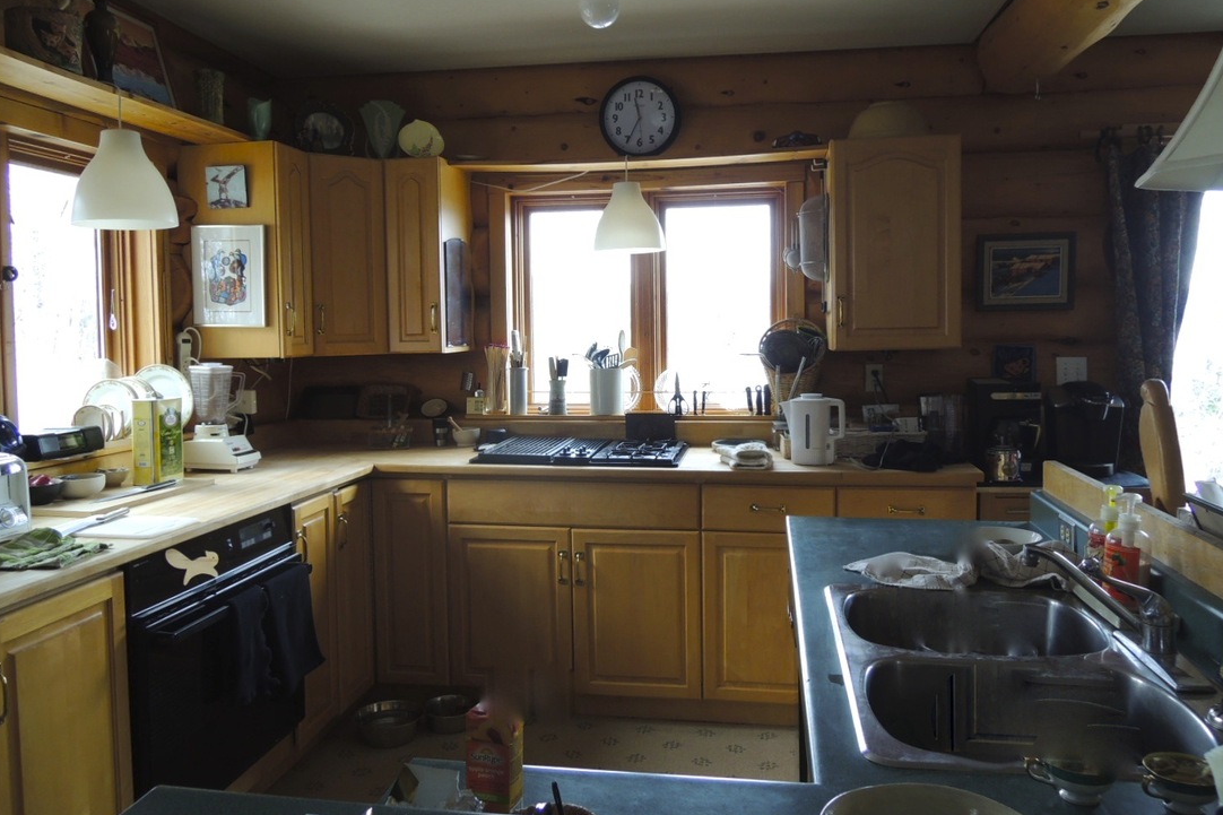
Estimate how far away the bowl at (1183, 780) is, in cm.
93.6
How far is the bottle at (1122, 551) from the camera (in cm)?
163.0
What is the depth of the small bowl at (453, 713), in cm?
341.7
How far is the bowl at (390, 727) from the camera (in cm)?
328.1
